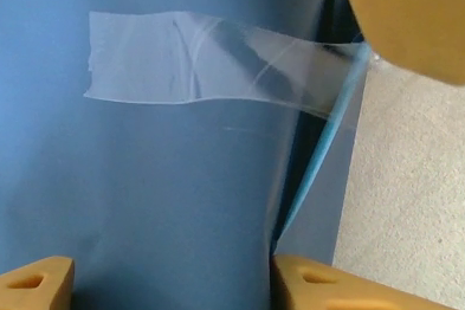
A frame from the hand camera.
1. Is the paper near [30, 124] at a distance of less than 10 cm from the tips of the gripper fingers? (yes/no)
Yes.
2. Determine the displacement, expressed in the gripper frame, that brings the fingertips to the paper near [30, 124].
3.3 cm left / 2.2 cm up / 2.5 cm forward.
